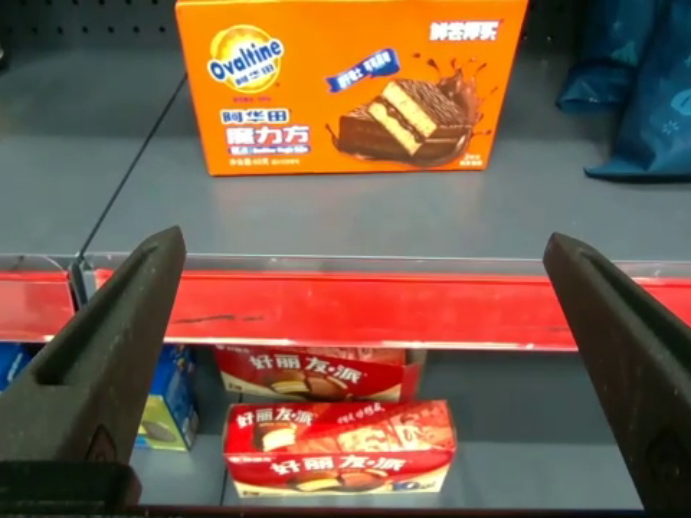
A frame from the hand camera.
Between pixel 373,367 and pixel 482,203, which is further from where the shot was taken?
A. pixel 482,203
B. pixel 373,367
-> B
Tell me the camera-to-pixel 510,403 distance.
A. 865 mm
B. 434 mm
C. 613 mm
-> C
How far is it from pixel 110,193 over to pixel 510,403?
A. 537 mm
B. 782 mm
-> A
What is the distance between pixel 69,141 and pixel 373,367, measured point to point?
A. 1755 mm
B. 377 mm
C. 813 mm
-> B
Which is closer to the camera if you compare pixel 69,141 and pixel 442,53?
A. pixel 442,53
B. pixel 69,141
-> A
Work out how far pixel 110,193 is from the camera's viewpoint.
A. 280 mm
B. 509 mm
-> A
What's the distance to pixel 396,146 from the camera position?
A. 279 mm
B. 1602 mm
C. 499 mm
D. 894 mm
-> A
